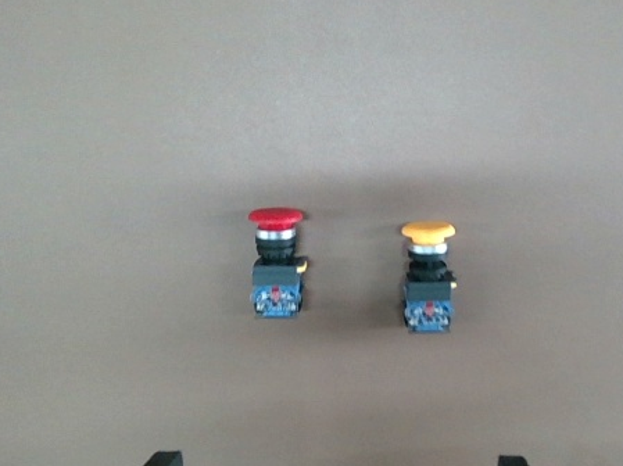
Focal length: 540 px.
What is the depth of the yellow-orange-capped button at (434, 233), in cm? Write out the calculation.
Actual span ~ 3.7 cm
Opposite edges: (403, 233), (454, 233)
Span in pixels = 454 - 403 = 51 px
Depth = focal length * actual span / span in pixels = 540 * 3.7 / 51 = 39.2 cm
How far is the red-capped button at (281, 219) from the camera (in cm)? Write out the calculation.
Actual span ~ 3.6 cm
Opposite edges: (250, 219), (301, 219)
Span in pixels = 301 - 250 = 51 px
Depth = focal length * actual span / span in pixels = 540 * 3.6 / 51 = 38.1 cm
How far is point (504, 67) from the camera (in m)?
0.39
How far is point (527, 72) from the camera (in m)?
0.39
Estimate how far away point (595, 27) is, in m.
0.39
